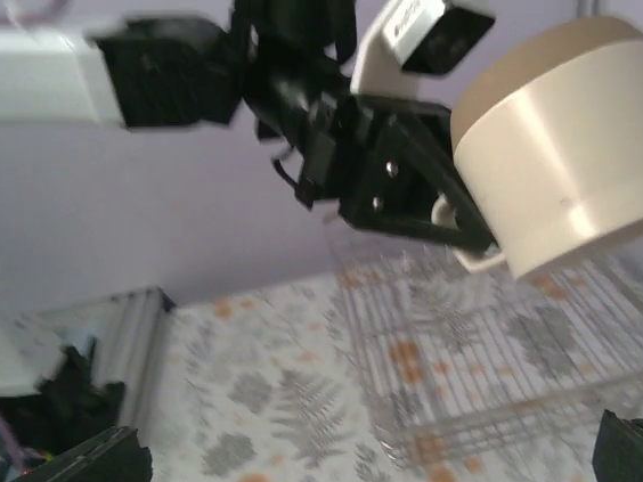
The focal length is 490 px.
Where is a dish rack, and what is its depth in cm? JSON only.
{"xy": [499, 359], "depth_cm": 62.0}
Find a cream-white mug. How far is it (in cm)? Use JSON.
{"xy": [583, 164], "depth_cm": 17.2}
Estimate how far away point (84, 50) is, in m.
0.28
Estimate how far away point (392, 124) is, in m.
0.24
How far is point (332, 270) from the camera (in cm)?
84.5
